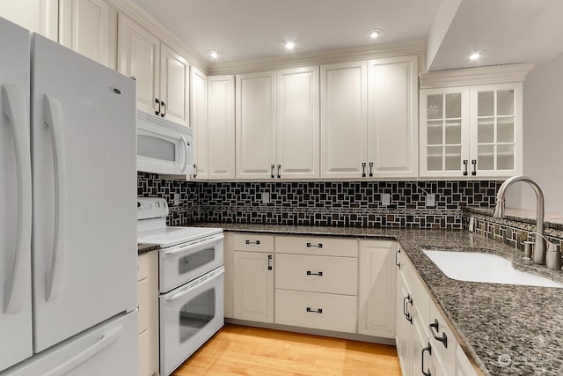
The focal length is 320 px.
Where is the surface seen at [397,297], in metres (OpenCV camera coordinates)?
(0.85, 0.80, 2.33)

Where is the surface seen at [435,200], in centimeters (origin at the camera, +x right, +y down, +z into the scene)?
(138, 11, 288)

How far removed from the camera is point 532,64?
93.9 inches

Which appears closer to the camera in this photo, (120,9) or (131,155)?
(131,155)

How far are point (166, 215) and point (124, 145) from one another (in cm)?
149

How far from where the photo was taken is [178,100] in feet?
8.73

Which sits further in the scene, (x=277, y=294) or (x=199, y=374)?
(x=277, y=294)

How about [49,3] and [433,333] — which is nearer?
[433,333]

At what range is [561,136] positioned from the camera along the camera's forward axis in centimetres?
258

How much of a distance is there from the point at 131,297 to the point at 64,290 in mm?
361

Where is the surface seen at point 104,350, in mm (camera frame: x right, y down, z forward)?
(-662, 608, 1190)

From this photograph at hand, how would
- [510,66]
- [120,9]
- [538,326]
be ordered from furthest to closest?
[510,66]
[120,9]
[538,326]

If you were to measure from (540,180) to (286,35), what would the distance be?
7.86 ft

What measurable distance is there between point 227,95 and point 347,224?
169 cm

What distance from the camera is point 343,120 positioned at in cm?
278

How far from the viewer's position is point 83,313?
1094 mm

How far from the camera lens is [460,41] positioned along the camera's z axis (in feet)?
6.64

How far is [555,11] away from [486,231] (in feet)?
4.51

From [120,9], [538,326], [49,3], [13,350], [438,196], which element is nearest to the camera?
[538,326]

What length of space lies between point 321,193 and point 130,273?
211 cm

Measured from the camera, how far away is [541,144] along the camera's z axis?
2637 mm

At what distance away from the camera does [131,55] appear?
2145 mm

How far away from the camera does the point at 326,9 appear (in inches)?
85.0
